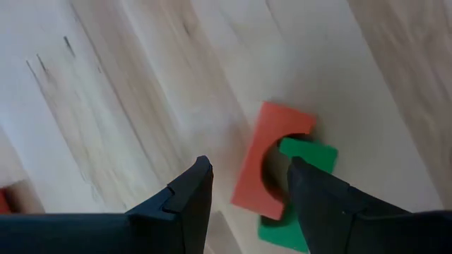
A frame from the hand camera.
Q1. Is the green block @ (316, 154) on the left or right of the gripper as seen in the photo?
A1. Right

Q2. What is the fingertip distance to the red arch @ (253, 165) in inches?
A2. Roughly 0.6 inches

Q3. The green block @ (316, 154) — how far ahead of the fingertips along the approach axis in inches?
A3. Roughly 0.4 inches

